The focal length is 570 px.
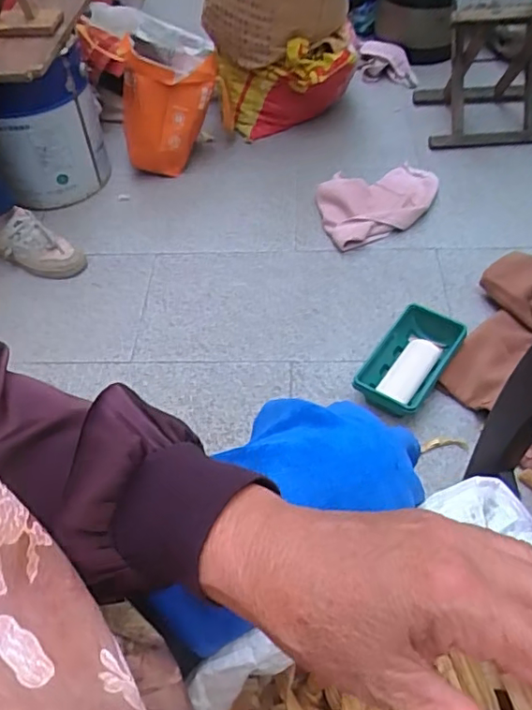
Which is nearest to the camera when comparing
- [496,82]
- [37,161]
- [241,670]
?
[241,670]

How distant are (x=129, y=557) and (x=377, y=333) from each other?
889 mm

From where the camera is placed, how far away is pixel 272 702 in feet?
1.60

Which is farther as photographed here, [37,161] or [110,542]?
[37,161]

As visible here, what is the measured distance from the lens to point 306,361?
1.05 m

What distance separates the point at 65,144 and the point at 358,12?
3.492ft

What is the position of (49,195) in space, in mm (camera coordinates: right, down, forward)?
(-517, -381, 1355)

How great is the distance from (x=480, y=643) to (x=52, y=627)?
0.14 meters

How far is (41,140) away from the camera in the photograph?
126.3 centimetres

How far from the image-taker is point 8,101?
45.97 inches

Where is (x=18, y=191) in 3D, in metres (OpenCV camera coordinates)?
(-0.574, -0.378, 1.315)

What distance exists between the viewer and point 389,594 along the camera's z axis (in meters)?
0.20

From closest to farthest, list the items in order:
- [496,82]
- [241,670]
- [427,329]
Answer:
[241,670] < [427,329] < [496,82]

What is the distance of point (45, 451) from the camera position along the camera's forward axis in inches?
10.33

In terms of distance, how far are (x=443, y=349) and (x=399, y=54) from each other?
43.71 inches

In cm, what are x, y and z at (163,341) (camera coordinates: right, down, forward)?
(-19.8, -2.6, 109.9)

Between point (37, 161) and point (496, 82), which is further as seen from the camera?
point (496, 82)

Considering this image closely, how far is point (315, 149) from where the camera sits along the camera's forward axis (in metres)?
1.49

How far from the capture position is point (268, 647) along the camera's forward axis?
383 millimetres

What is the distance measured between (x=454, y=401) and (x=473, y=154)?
76.6 centimetres

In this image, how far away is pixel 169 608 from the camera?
14.24 inches

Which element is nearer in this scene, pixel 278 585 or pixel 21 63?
pixel 278 585

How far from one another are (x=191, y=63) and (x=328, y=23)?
13.47 inches
